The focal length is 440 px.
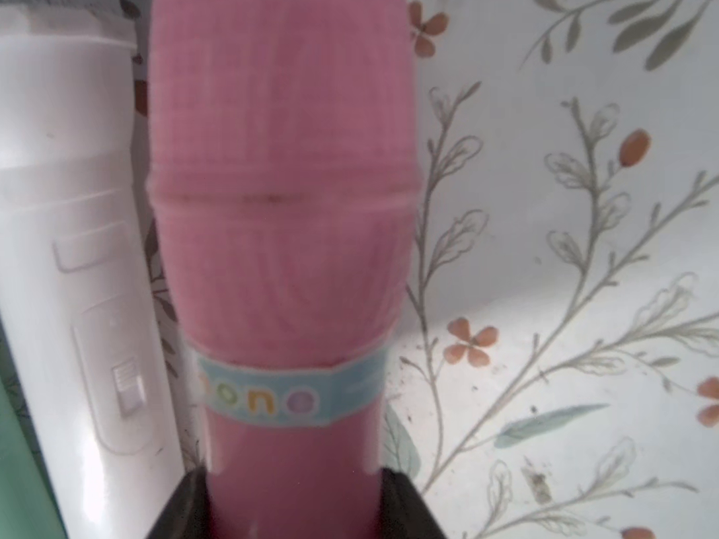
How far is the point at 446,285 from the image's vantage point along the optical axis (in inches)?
4.84

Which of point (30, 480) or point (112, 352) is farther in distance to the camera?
point (30, 480)

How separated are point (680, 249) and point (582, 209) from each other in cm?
2.4

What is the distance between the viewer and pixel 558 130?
11.2cm

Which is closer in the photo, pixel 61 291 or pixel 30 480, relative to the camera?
pixel 61 291

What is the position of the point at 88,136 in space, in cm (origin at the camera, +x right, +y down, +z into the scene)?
(-5.8, -2.7, 8.7)

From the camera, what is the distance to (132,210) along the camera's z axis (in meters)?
0.103

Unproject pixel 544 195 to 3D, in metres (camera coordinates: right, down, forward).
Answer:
(0.044, -0.017, 0.116)

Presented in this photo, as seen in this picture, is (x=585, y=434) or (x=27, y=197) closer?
(x=27, y=197)

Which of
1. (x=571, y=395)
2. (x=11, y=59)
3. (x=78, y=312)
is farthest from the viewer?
(x=571, y=395)

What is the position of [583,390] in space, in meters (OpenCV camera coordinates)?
(0.058, 0.029, 0.129)

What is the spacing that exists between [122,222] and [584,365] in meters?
0.122

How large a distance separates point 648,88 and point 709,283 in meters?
0.047

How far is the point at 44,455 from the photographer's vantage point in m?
0.107

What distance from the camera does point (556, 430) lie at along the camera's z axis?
0.132 m

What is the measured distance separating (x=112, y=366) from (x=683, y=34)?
0.487 feet

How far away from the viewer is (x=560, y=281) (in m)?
0.121

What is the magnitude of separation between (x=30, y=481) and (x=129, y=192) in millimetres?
100

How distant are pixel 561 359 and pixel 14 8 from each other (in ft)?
0.471

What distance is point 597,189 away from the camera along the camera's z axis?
11.5 centimetres

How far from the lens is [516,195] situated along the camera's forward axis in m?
0.116

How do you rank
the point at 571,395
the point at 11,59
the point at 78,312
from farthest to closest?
the point at 571,395 → the point at 78,312 → the point at 11,59

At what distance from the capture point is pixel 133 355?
0.347 ft
